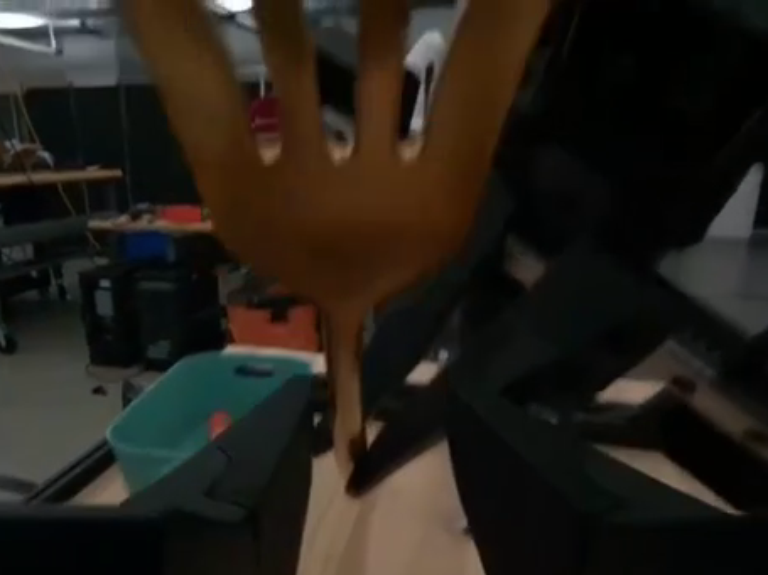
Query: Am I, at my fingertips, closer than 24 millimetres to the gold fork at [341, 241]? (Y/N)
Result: N
